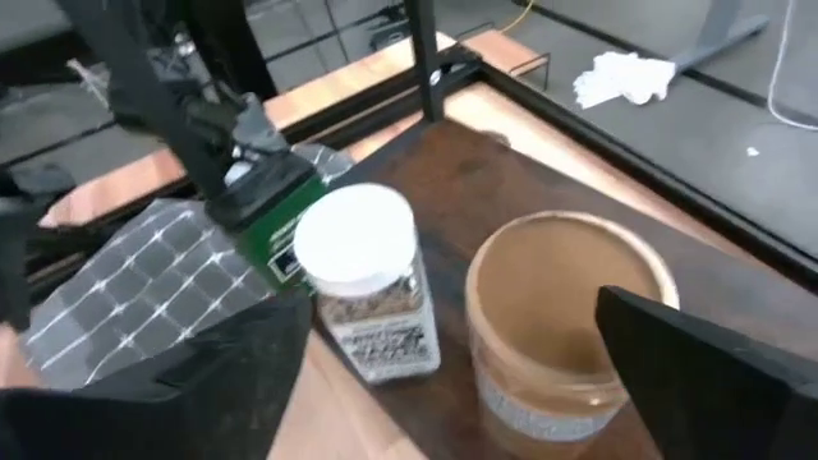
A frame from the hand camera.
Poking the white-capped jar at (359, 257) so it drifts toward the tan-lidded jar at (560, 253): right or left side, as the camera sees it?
Left.
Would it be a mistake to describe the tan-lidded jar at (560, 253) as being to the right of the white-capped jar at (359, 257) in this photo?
No.
